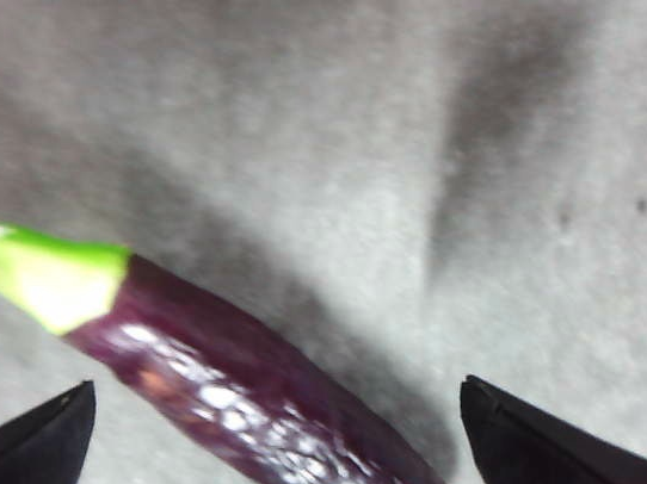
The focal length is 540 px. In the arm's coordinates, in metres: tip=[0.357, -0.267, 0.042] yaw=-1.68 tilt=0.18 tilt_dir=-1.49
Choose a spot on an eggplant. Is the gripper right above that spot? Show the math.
Eggplant: pixel (271, 430)
Spot straight below the gripper: (278, 392)
Offset right in the image ≈ -0.002 m
Offset up in the image ≈ -0.009 m
Image right, in the arm's axes = (cos(yaw), sin(yaw)) = (cos(-1.68), sin(-1.68)) = (-0.109, -0.994)
Image up, in the arm's axes = (-sin(yaw), cos(yaw)) = (0.994, -0.109)
Move = offset right × image right + offset up × image up = -0.002 × (-0.109, -0.994) + (-0.009) × (0.994, -0.109) = (-0.009, 0.003) m
Target = tip + move = (0.357, -0.267) + (-0.009, 0.003) = (0.348, -0.264) m
Length of the move = √((-0.009)² + 0.003²) = 0.009 m
Lined up (within 0.02 m)? 0.009 < 0.02, so yes
